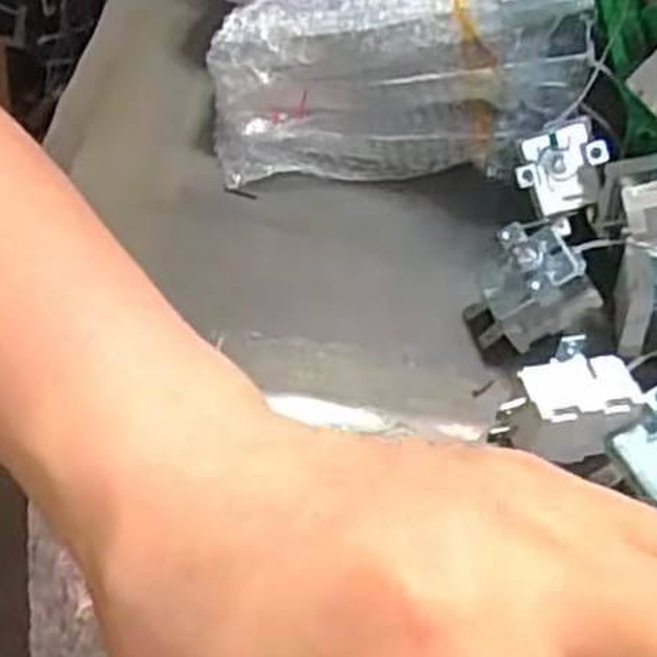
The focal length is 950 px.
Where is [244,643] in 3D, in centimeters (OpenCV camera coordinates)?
(-1.2, 4.5, 13.5)

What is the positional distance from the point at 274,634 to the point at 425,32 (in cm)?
29.4

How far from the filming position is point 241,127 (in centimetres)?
39.8

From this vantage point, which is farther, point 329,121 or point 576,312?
point 329,121

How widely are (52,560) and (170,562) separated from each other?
4.94 inches

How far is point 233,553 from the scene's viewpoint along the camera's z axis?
0.469 ft

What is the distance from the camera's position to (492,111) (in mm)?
402

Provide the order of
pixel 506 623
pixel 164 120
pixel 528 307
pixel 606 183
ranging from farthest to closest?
pixel 164 120
pixel 606 183
pixel 528 307
pixel 506 623

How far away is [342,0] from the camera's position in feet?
1.300

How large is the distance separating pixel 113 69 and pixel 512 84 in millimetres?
201

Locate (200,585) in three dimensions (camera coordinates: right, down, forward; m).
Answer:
(-0.019, 0.039, 0.143)

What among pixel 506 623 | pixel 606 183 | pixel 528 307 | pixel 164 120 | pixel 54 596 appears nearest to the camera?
pixel 506 623

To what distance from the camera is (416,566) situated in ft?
0.423

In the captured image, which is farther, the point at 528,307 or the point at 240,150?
the point at 240,150

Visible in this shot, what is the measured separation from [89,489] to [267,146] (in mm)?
258

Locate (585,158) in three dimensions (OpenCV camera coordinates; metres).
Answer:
(0.104, -0.069, 0.383)

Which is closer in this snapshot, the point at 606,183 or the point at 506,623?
the point at 506,623

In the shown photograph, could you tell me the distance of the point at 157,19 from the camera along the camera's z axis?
497 millimetres

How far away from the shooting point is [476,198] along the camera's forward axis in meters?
0.414

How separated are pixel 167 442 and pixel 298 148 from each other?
0.255 metres

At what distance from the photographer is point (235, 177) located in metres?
0.393

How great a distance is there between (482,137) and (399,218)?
1.98 inches

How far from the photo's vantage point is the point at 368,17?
0.384 meters
